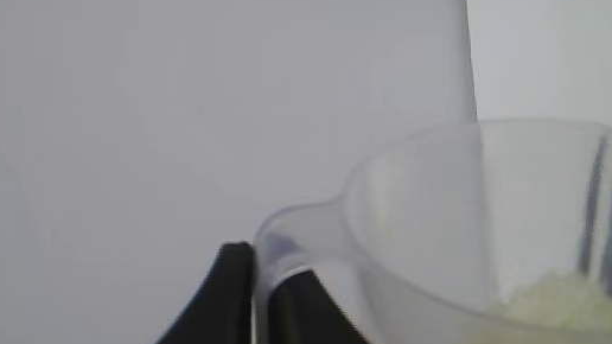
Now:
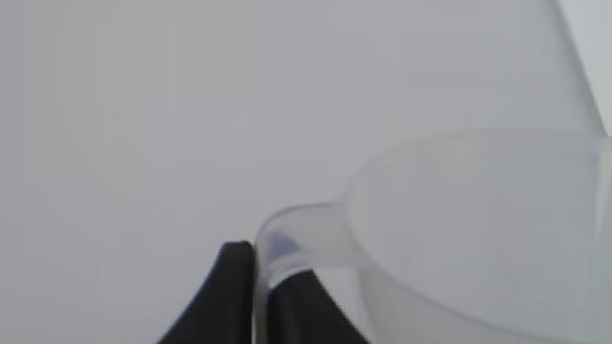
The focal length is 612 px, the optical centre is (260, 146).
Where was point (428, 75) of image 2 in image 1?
[344, 141]
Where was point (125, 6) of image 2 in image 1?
[61, 31]
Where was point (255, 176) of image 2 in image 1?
[168, 215]
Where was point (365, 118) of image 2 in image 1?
[282, 173]
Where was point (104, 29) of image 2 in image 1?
[36, 50]
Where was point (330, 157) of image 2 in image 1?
[244, 205]
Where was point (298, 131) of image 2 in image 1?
[216, 176]
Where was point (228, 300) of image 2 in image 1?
on the gripper
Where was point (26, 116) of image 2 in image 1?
out of view
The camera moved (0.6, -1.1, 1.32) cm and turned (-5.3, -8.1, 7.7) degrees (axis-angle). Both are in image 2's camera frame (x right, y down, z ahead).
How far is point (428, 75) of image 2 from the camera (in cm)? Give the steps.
Match in image 1: (344, 141)
Lens distortion: small
Without the rotation = (344, 141) rotated by (5.3, 8.1, -7.7) degrees = (430, 66)
Shift in y = 66 − 75 = -9 px, too small to triangulate
Depth by eye ≈ 58.1 cm
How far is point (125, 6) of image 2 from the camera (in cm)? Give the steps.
Match in image 1: (61, 31)
Lens distortion: small
Without the rotation = (61, 31) rotated by (5.3, 8.1, -7.7) degrees = (133, -2)
Shift in x = 133 − 125 = 8 px, too small to triangulate
Depth by eye ≈ 59.1 cm
